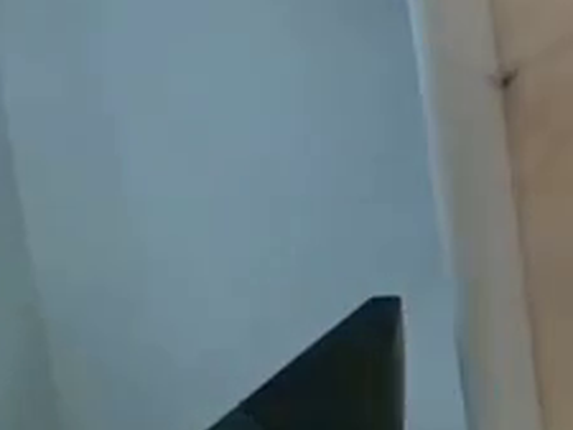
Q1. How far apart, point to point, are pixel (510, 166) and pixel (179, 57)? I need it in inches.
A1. 3.1 in

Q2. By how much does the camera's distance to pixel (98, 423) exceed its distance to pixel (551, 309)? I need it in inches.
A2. 2.1 in

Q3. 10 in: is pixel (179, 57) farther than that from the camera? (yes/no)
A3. No

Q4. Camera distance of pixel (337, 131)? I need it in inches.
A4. 7.0 in

